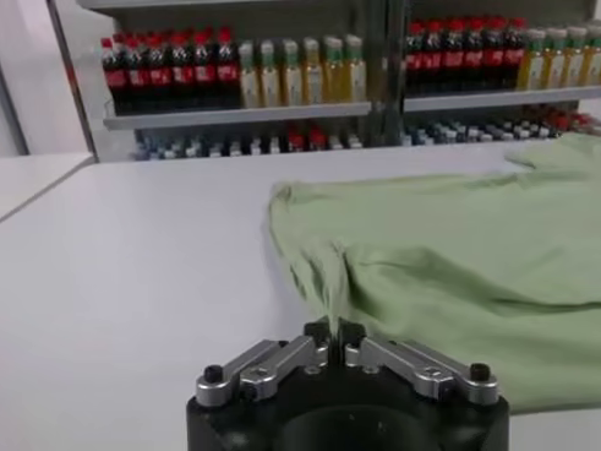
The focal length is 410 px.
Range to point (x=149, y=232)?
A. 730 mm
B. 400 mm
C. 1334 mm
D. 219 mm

B. 400 mm

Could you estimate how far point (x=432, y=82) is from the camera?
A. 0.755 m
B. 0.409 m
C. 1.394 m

C. 1.394 m

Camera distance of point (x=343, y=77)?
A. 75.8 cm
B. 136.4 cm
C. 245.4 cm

B. 136.4 cm

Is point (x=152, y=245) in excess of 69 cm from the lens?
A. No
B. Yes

A. No

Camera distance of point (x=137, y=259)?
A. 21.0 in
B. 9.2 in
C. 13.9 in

C. 13.9 in

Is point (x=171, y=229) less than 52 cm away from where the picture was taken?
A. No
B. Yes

B. Yes

